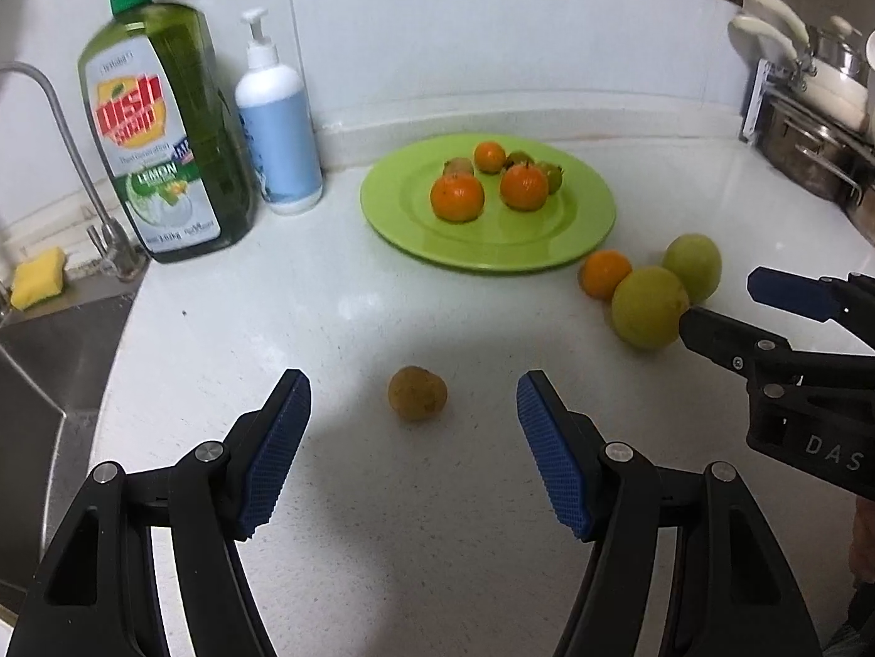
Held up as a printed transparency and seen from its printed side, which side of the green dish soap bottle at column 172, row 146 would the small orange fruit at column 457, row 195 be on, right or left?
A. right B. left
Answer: A
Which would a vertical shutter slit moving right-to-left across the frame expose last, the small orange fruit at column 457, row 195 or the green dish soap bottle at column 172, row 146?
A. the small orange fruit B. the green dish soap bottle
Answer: B
